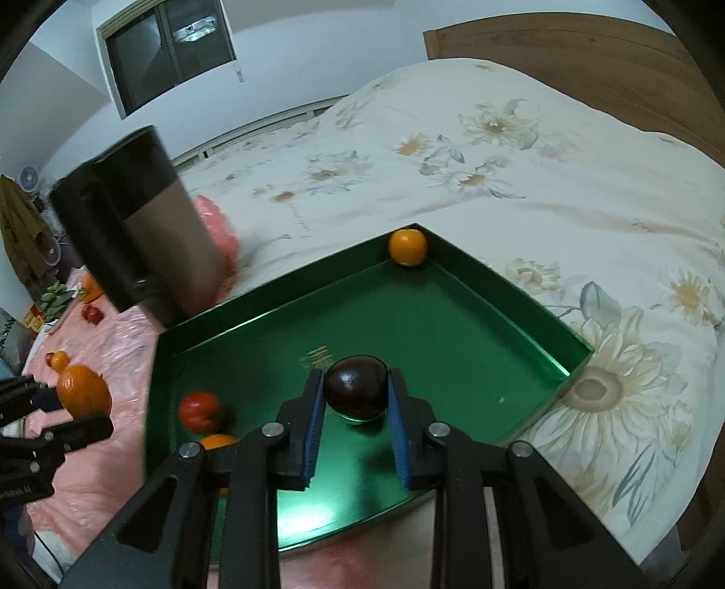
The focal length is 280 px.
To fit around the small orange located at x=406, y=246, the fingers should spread 3.8 cm.
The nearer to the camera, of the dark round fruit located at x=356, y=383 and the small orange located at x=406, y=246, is the dark round fruit.
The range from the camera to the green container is 19.4 cm.
